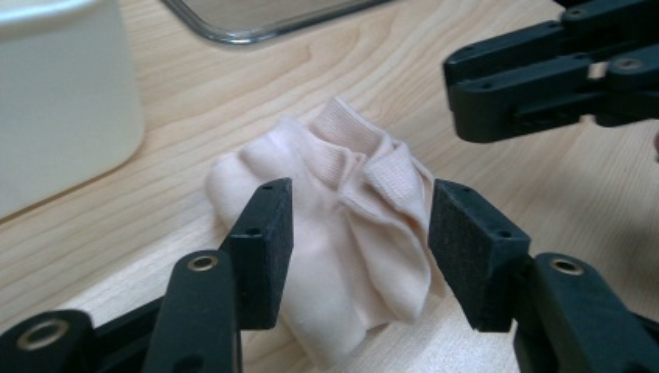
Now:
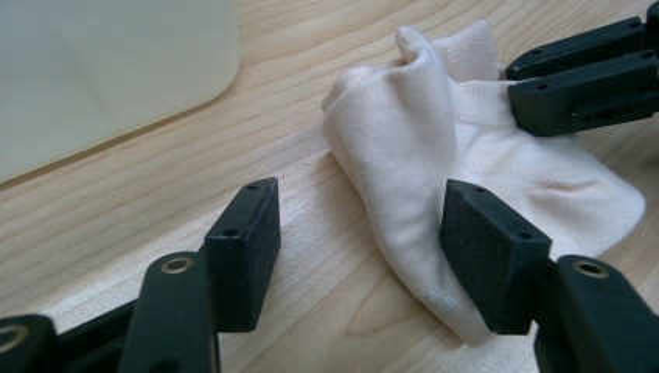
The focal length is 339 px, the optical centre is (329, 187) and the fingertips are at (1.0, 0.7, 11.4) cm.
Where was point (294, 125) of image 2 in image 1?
[197, 184]
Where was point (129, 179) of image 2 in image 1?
[38, 247]
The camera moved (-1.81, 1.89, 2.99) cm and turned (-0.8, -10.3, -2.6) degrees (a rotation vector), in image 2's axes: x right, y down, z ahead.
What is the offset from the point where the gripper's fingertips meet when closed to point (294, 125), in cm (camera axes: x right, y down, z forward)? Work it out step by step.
In image 1: (197, 184)
Lens distortion: small
With the camera's turn undone = (197, 184) rotated by (0.8, 10.3, 2.6) degrees = (264, 175)
Shift in y = 175 - 125 = 50 px
Pixels from centre = 175 - 187 = -12 px
Depth = (focal length × move down - pixels from centre × move ahead) / shift = (339 × 1.89 - (-12) × 2.99) / 50 = (640.71 - (-35.88)) / 50 = 676.59 / 50 = 13.5 cm
Right of the camera = (x - centre x) × depth / focal length = (294 - 329) × 13.5 / 339 = -1.4 cm
Down from the camera = (y - centre y) × depth / focal length = (125 - 187) × 13.5 / 339 = -2.5 cm
From the fingertips = (right, down, depth) - fingertips = (-1.4, -2.5, 13.5) - (1.0, 0.7, 11.4) = (-2.4, -3.2, 2.1) cm
Between the fingers? no
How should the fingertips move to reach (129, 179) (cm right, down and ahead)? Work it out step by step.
In image 1: (38, 247)
Lens distortion: small
With the camera's turn undone = (38, 247) rotated by (0.8, 10.3, 2.6) degrees = (129, 225)
Shift in y = 225 - 179 = 46 px
Pixels from centre = 225 - 187 = 38 px
Depth = (focal length × move down - pixels from centre × move ahead) / shift = (339 × 1.89 - 38 × 2.99) / 46 = (640.71 - 113.62) / 46 = 527.09 / 46 = 11.5 cm
Right of the camera = (x - centre x) × depth / focal length = (129 - 329) × 11.5 / 339 = -6.8 cm
Down from the camera = (y - centre y) × depth / focal length = (179 - 187) × 11.5 / 339 = -0.3 cm
From the fingertips = (right, down, depth) - fingertips = (-6.8, -0.3, 11.5) - (1.0, 0.7, 11.4) = (-7.8, -1.0, 0.1) cm
Between the fingers? no
